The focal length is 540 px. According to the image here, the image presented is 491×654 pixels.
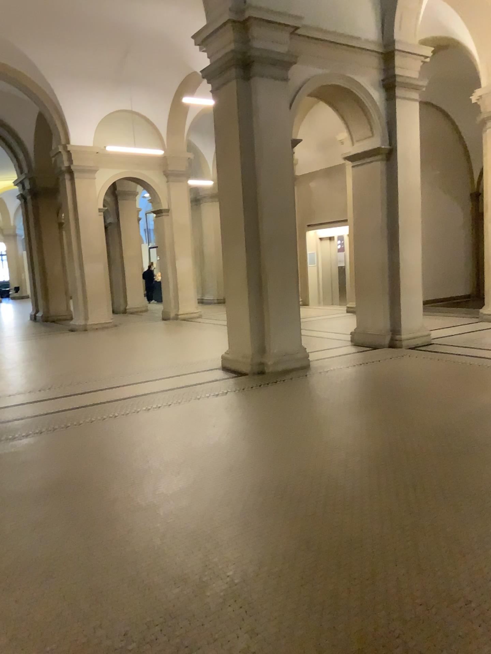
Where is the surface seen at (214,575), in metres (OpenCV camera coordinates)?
(-0.15, 1.27, 2.69)

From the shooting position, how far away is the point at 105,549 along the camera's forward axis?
2.99 m

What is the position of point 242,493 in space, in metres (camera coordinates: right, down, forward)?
(-0.01, 1.15, 3.59)

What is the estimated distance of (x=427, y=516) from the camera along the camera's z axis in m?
3.15

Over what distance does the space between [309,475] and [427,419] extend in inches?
58.4

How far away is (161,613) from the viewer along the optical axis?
2.41 m

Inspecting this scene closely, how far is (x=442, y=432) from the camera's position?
4.43 metres

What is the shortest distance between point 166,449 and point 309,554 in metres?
1.95

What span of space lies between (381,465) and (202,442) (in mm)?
1531

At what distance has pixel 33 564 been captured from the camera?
2.88m

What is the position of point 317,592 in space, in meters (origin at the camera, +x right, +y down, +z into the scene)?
(0.34, 1.26, 2.50)

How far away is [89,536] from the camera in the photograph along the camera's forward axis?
3148mm

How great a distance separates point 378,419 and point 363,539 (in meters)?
2.01

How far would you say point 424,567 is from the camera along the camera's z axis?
2652 mm

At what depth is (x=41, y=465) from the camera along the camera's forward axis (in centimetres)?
435

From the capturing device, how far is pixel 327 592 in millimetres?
2500
